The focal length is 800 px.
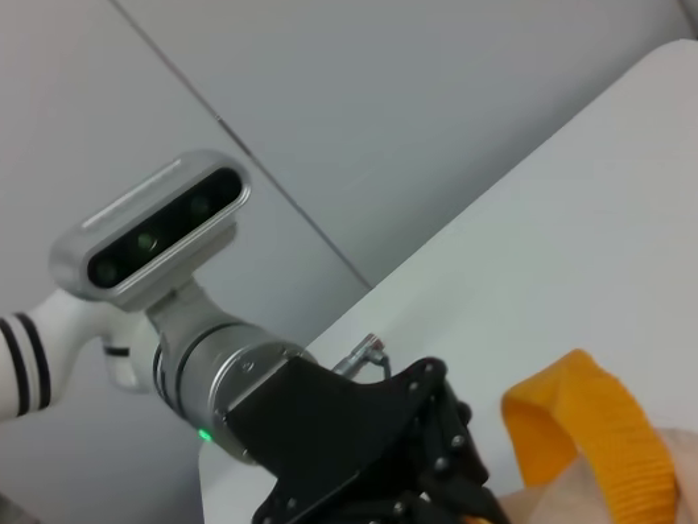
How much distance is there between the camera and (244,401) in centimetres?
31.4

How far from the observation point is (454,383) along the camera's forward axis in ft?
1.980

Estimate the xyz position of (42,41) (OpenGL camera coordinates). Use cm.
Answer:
(-26.6, 19.2, -70.3)

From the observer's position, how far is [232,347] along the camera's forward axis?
32.7 cm

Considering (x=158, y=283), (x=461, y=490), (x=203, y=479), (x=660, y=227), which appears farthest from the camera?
(x=203, y=479)

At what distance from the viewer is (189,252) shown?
1.104 feet

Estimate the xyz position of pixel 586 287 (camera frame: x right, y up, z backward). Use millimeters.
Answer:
(173, -18, -585)

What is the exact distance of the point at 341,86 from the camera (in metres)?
0.778

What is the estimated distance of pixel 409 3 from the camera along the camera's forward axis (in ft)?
2.495

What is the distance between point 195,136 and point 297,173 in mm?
106

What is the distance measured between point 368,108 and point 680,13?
0.335 metres

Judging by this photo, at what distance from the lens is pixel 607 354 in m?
0.525

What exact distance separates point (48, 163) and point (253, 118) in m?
0.194

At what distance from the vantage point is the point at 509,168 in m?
0.852

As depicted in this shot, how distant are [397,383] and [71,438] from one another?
0.642 meters

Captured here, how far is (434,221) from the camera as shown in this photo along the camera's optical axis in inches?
33.84

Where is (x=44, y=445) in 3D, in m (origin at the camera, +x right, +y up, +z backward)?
(-0.310, -0.187, -0.818)

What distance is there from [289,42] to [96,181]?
0.223 m

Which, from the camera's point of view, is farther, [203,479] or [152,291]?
[203,479]

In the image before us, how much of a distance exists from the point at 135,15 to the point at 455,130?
328 millimetres

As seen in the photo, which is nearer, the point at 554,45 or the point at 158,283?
the point at 158,283

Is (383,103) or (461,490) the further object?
(383,103)

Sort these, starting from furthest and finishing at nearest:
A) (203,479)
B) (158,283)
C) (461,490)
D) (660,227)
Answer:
(203,479)
(660,227)
(158,283)
(461,490)
